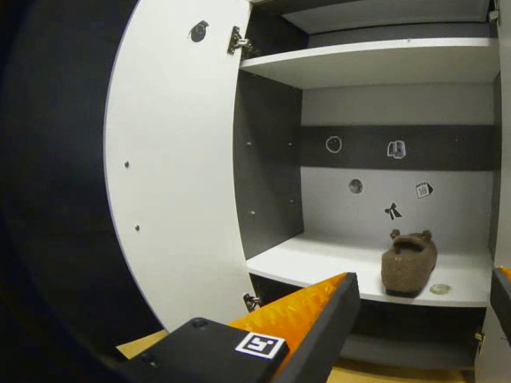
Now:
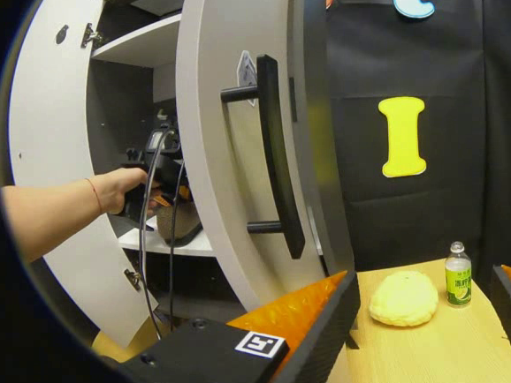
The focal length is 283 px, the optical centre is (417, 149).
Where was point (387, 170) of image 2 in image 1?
out of view
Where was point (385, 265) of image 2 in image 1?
hidden
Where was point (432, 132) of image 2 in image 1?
out of view
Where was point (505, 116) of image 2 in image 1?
out of view
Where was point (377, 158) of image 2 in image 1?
out of view
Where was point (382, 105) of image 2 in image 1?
out of view
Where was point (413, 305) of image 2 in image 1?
out of view
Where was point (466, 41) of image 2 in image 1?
out of view
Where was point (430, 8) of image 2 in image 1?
out of view
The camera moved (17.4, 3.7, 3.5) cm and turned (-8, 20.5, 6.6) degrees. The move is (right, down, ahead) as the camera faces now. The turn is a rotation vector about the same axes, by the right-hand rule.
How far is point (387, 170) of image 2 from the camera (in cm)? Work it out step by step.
Same point in image 1: out of view, so can't triangulate
Depth by eye: about 104.8 cm
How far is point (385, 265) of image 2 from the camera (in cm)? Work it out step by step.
Same point in image 1: hidden, so can't triangulate
Depth by eye: about 108.1 cm
